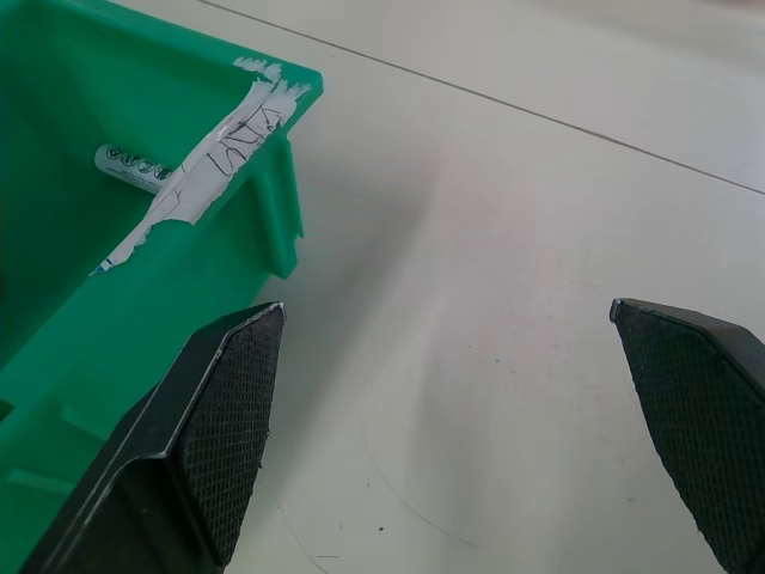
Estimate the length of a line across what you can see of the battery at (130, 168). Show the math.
Physical span ~ 1.2 cm
Edge pixels: (125, 182), (136, 156)
Apparent span = sqrt((136 - 125)**2 + (182 - 156)**2) = 28 px
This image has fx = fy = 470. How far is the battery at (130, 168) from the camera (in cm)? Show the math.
Depth = focal length * physical span / apparent span = 470 * 1.2 / 28 = 20.1 cm
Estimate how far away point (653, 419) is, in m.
0.086
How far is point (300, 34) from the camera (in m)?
0.285
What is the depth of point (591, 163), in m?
0.237
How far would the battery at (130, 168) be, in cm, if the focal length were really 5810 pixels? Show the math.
Depth = focal length * physical span / apparent span = 5810 * 1.2 / 28 = 249.0 cm
